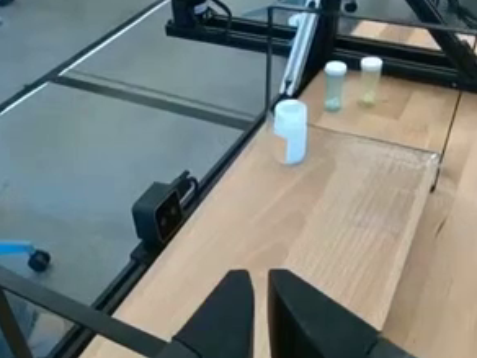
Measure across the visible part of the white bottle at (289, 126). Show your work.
Actual span ~ 6.7 cm
Opposite edges: (289, 100), (289, 164)
Apparent span = 164 - 100 = 64 px
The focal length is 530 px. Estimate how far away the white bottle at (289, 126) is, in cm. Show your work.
Depth = focal length * actual span / apparent span = 530 * 6.7 / 64 = 55.5 cm
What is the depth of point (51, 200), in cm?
197.6
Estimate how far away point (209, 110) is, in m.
2.376
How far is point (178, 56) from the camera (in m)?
2.821
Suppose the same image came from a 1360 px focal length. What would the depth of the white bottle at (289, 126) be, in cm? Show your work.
Depth = focal length * actual span / apparent span = 1360 * 6.7 / 64 = 142.4 cm
